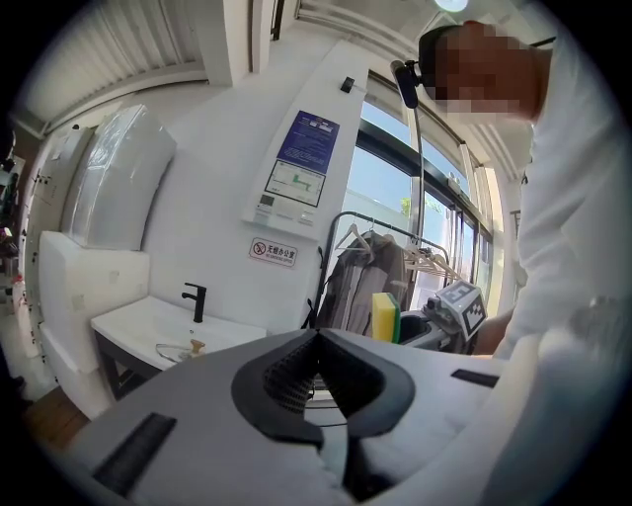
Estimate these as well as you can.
viewer distance to the point at 371,176 (cm)	136.0
measured distance the point at 313,217 to the point at 206,220 (cm)	59.7
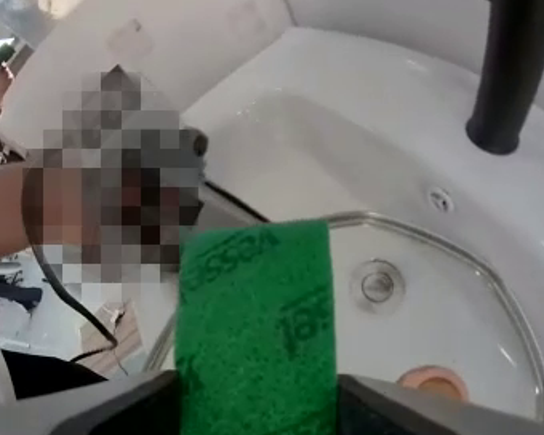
viewer distance to the point at 384,234 (cm)	27.1
measured distance the point at 384,234 to the point at 370,296 (cm)	7.4
